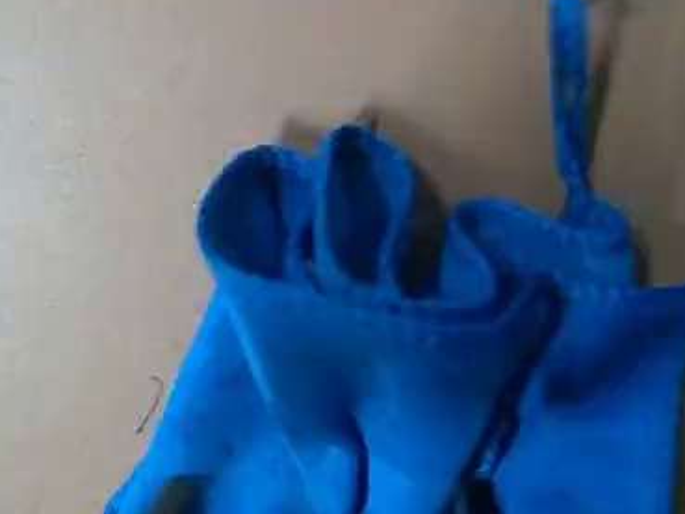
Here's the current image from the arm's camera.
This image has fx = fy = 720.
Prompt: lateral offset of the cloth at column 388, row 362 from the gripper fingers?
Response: right: 0.012 m

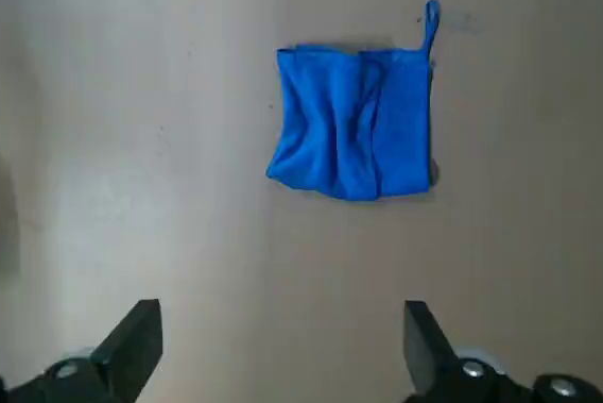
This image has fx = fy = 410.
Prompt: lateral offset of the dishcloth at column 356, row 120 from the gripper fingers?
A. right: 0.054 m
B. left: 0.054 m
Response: A

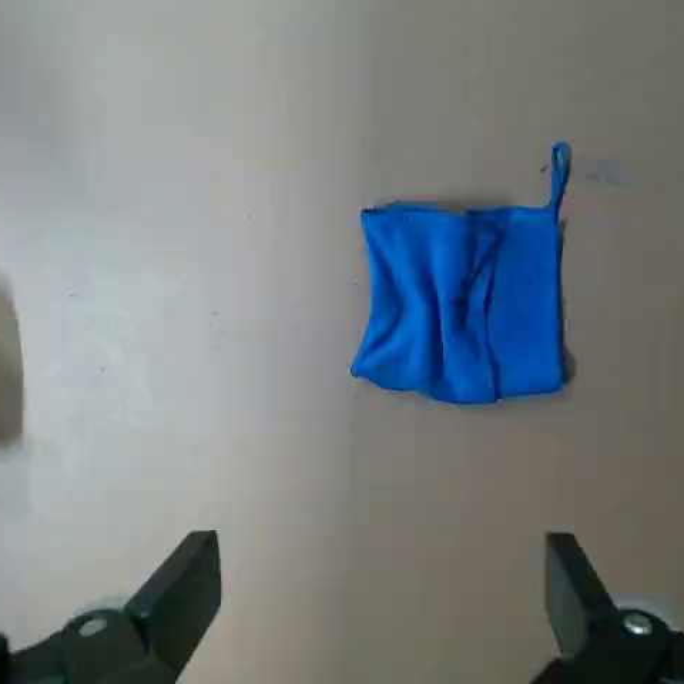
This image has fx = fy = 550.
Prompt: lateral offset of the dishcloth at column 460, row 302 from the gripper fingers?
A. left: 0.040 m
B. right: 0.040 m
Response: B

